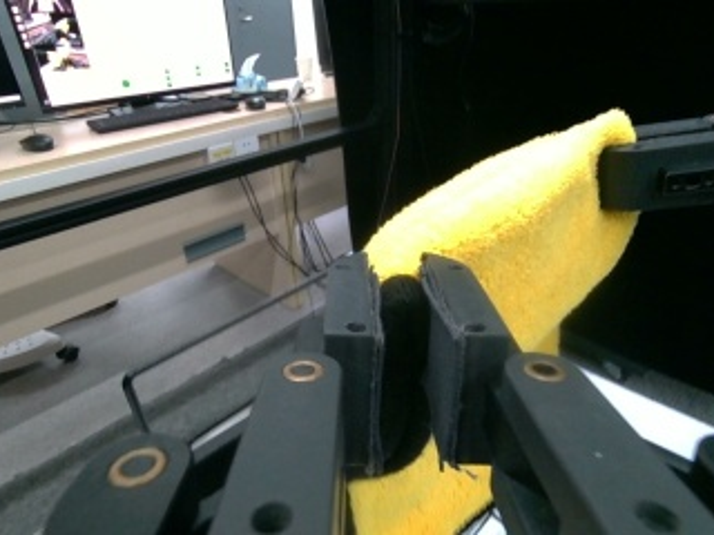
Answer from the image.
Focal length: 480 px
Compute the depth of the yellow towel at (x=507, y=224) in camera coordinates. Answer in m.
0.131
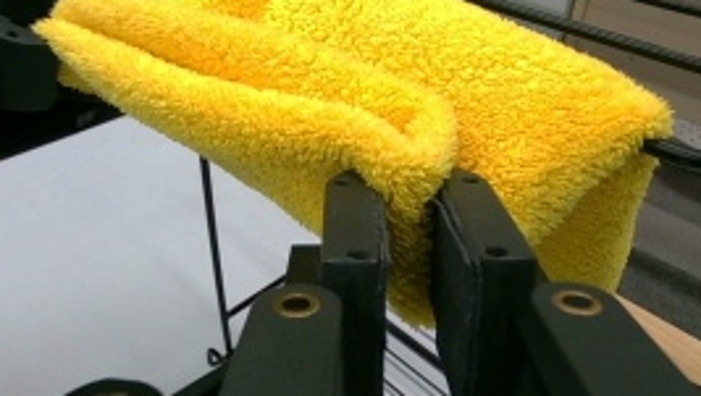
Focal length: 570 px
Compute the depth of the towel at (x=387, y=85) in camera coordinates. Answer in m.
0.113
